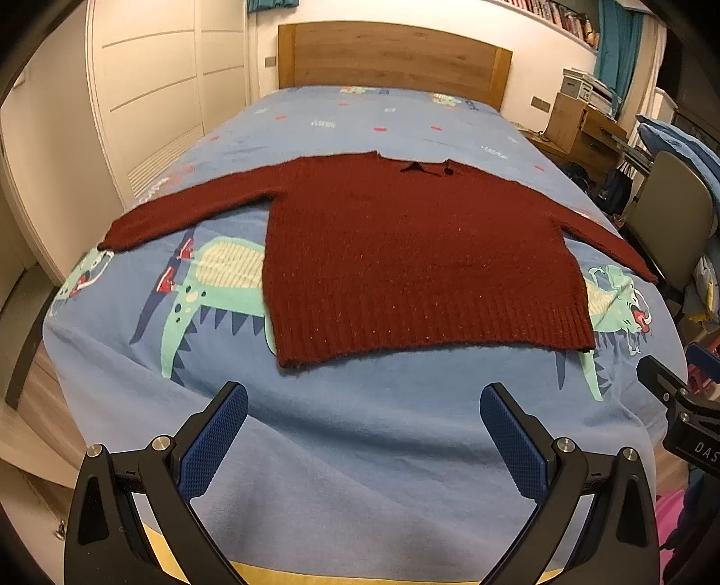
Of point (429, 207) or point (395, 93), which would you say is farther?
point (395, 93)

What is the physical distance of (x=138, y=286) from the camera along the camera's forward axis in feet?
0.934

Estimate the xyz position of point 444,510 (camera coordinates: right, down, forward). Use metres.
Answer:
(0.071, 0.176, 0.178)

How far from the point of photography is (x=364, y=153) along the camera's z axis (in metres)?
0.489

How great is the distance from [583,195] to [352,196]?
80.5cm

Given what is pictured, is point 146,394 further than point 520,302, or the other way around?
point 520,302

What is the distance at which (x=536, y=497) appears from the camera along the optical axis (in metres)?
0.053

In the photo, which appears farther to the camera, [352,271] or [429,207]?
[429,207]

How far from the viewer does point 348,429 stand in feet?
0.703

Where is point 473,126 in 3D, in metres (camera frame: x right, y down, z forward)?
(0.462, -0.730, 0.894)

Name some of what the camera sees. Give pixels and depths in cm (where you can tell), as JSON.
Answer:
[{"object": "bed", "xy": [360, 473], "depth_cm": 20.1}, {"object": "wooden headboard", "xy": [392, 59]}, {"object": "dark red knitted sweater", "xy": [414, 257], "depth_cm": 31.7}]

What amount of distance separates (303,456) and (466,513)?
0.152 meters

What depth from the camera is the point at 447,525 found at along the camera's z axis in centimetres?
16.7

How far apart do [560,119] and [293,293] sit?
216.4 cm

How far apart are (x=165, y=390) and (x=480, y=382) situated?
0.315m

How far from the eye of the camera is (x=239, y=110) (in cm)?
138.4

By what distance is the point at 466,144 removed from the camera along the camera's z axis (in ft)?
2.314

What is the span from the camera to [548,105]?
4.146 ft
